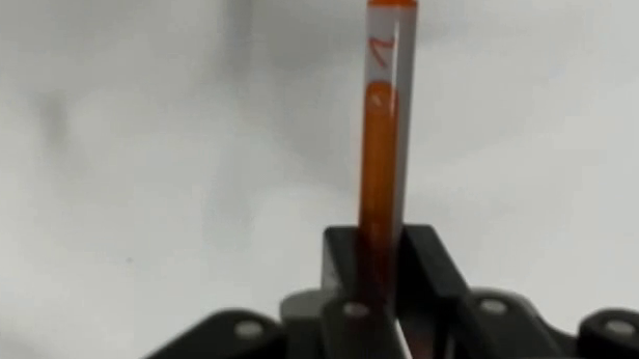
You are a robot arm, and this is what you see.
In terms of distance to the camera, between the point at <26, 357> and the point at <265, 64> the larger belongs to the point at <26, 357>.
The point at <493, 27> appears at a camera distance of 29 cm.
The vector from the point at <5, 283> to the point at <4, 185> has a length of 5 cm.
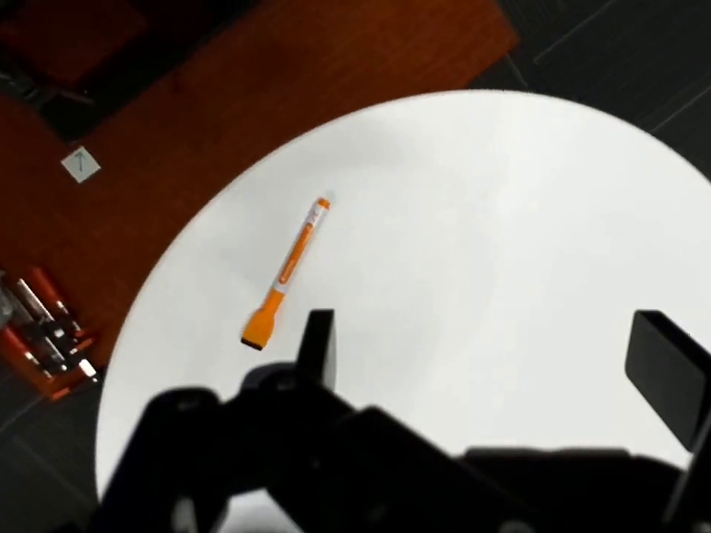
In terms of distance to the camera, between the point at <78, 332> and the point at <138, 363> the larger belongs to the point at <78, 332>.
The point at <292, 350> appears at a camera distance of 42 cm.
The vector from the point at <138, 363> to the point at <292, 350> has a length of 11 cm.
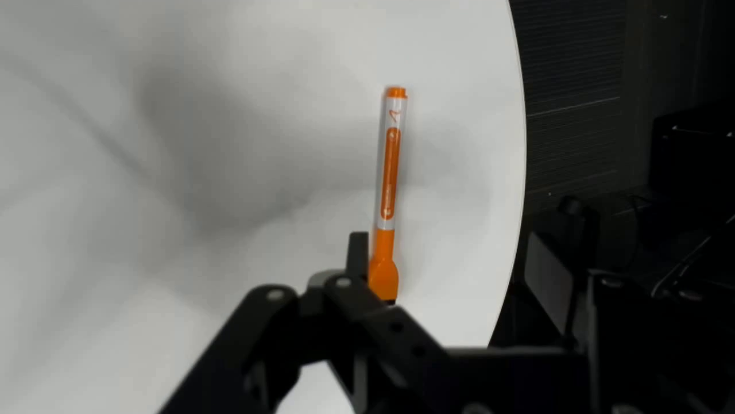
In terms of distance to the camera, between the point at <263, 379> and the point at <212, 76> the larger belongs to the point at <212, 76>.
The point at <560, 156> appears at a camera distance of 116 cm.
The vector from the point at <212, 76> to the point at <263, 379> has a length of 15 cm.
